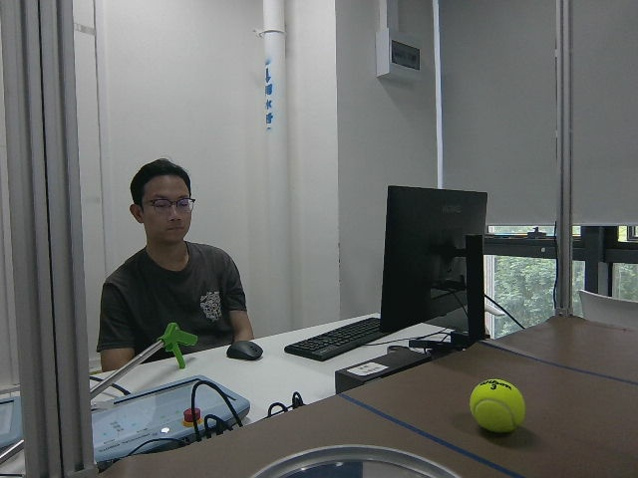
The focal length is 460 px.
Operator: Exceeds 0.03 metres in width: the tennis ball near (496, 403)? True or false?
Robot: true
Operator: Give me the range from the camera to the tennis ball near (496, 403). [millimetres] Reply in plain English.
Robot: The tennis ball near (496, 403) lies at roughly 594 millimetres from the camera.
